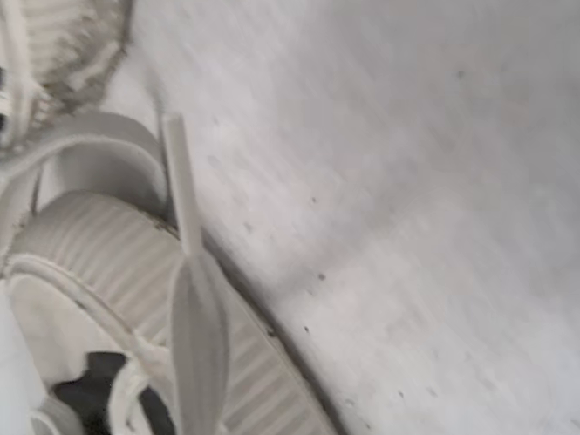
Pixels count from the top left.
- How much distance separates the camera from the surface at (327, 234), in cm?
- The depth is 13.7cm.
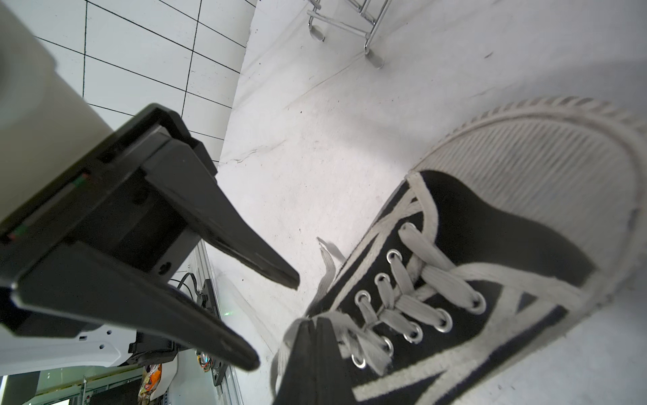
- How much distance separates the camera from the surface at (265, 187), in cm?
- The depth is 36.2cm.
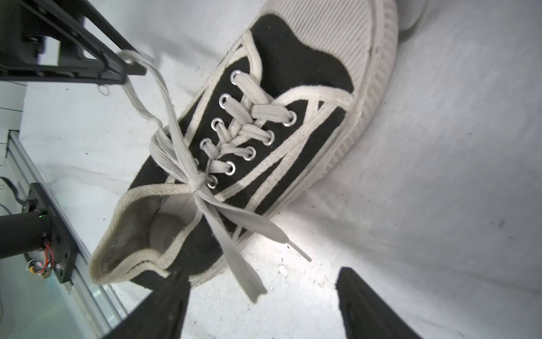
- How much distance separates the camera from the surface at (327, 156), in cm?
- The depth is 10.8cm.
